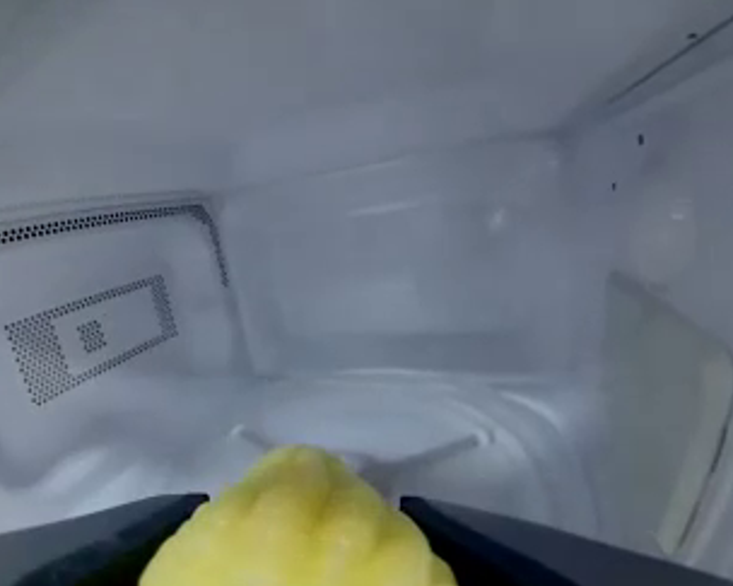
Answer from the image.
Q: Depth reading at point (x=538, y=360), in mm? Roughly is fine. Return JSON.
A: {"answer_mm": 254}
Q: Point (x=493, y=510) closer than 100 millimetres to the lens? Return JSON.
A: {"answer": false}
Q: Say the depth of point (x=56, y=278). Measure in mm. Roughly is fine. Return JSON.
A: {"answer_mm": 179}
